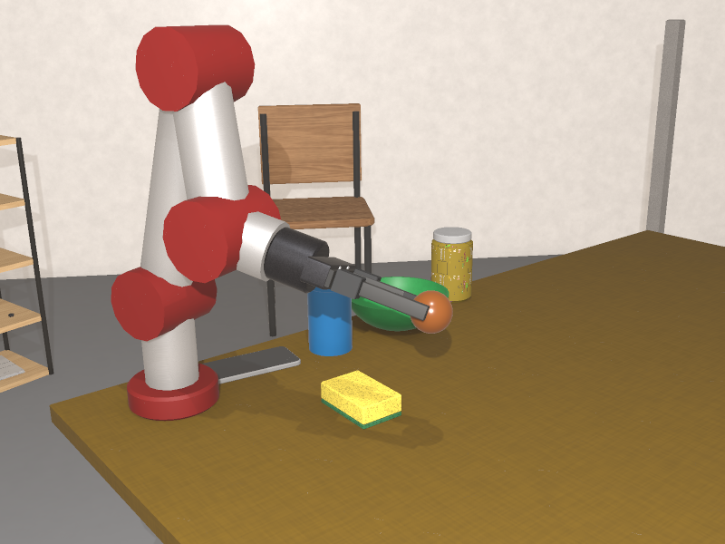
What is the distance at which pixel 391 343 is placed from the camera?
4.475 feet

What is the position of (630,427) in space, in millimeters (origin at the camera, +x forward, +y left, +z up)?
(1080, -354, -205)

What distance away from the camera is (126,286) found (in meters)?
1.08

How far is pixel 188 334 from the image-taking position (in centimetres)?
111.8

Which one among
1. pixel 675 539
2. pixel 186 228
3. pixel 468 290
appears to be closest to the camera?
pixel 675 539

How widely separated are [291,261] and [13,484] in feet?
5.49

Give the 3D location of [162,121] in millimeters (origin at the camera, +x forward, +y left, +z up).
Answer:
(991, 243, 183)

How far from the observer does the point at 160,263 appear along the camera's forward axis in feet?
3.48

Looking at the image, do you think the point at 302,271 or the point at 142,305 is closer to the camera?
the point at 302,271

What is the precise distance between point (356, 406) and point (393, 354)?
244 mm

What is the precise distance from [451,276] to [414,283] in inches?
2.86

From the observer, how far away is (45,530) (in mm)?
2019

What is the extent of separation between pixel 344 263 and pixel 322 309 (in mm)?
342

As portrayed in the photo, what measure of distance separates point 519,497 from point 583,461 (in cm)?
11.9

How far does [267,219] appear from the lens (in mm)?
943

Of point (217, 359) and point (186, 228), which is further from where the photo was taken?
point (217, 359)

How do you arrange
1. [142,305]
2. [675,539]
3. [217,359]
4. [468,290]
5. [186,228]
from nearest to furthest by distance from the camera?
[675,539] → [186,228] → [142,305] → [217,359] → [468,290]

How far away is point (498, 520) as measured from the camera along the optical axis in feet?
2.91

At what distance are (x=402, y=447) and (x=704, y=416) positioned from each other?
0.42m

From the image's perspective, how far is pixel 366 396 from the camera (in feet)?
3.62

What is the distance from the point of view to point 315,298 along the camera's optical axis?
129.2 centimetres

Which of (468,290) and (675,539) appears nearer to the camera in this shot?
(675,539)

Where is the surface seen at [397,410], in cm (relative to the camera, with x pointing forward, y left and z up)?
(111.2, -4.7, -18.8)
